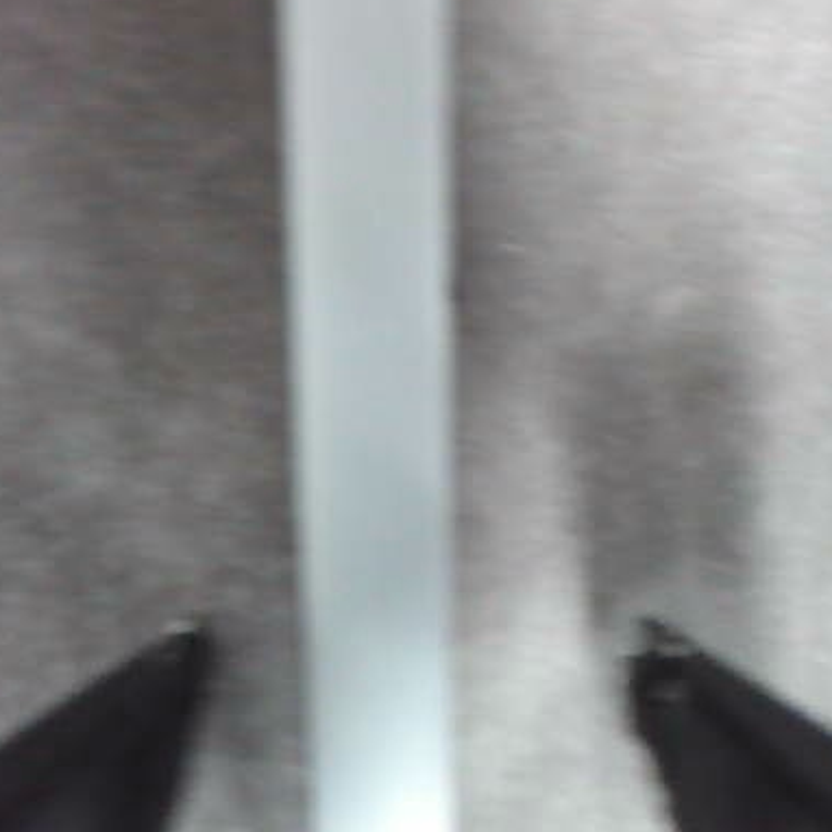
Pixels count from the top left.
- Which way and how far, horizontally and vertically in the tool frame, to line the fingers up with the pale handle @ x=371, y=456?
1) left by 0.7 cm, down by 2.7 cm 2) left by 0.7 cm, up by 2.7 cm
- 2)
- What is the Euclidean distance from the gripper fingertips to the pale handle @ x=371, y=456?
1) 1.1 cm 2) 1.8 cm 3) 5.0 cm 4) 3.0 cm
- 4)
